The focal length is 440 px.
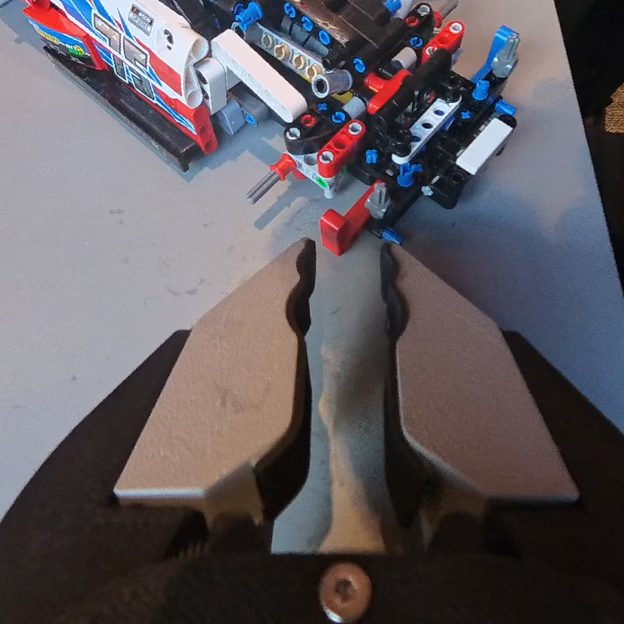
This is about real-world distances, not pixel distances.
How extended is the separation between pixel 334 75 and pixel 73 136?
123 mm

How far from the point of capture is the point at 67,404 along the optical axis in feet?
0.538

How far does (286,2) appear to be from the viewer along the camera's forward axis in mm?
148

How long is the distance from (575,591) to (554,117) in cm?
19.4

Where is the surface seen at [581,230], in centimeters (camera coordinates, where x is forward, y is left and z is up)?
(16.5, -10.8, 3.3)

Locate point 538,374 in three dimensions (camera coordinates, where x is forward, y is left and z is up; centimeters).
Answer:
(8.1, -4.4, -1.2)

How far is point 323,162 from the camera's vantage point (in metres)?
0.152

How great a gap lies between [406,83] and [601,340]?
0.384 feet

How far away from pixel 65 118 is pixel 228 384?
0.182 metres

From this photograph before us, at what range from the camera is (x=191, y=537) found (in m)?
0.066

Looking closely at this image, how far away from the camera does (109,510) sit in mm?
66

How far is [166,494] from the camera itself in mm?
68

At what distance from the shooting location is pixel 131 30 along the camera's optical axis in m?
0.157

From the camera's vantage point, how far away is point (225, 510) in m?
0.067

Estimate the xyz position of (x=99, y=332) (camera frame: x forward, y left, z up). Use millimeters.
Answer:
(171, 78, -7)

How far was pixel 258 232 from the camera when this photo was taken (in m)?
0.178
